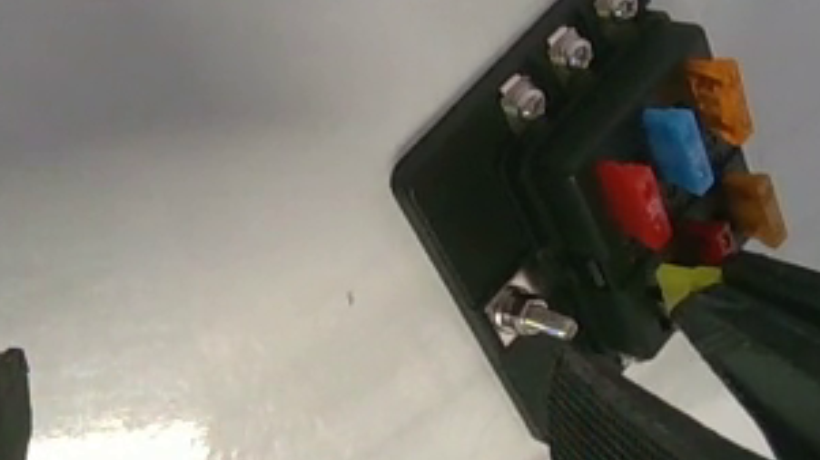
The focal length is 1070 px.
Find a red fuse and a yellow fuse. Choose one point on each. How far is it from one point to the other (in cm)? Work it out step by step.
Red fuse: pixel (627, 183), depth ≈ 19.3 cm
Yellow fuse: pixel (712, 80), depth ≈ 20.4 cm
Difference in the image plane ≈ 2.8 cm
Depth difference = 20.4 − 19.3 = 1.1 cm
Straight-line distance = √(difference in the image plane² + depth difference²) = √(2.8² + 1.1²) = 3.0 cm
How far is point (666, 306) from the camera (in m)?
0.212
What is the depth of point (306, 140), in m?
0.184
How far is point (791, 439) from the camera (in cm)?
19.4
